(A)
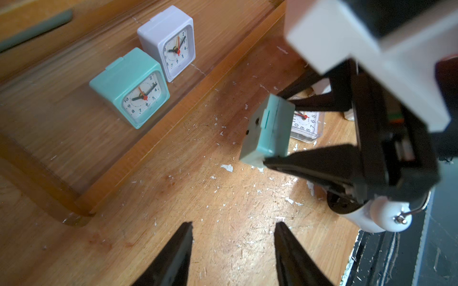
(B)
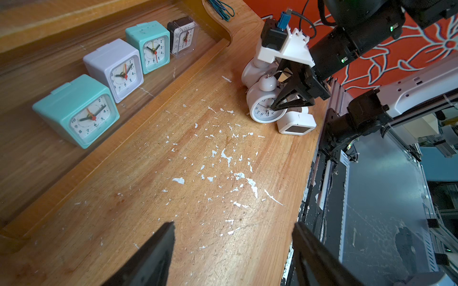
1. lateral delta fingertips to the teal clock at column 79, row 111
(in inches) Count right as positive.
-6.3
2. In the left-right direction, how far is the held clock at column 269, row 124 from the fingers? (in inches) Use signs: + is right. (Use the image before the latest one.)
+1.5
